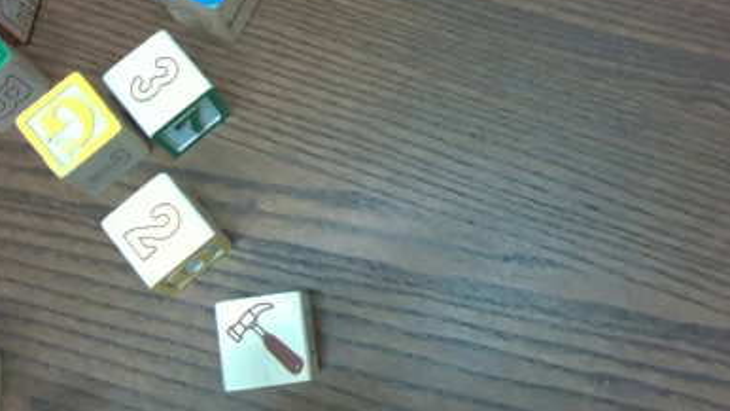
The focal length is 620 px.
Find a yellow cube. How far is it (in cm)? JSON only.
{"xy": [72, 127], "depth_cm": 22.2}
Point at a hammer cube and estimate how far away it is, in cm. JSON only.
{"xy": [267, 341], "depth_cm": 20.7}
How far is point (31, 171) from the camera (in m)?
0.251
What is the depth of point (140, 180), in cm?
24.9
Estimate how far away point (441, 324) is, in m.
0.235
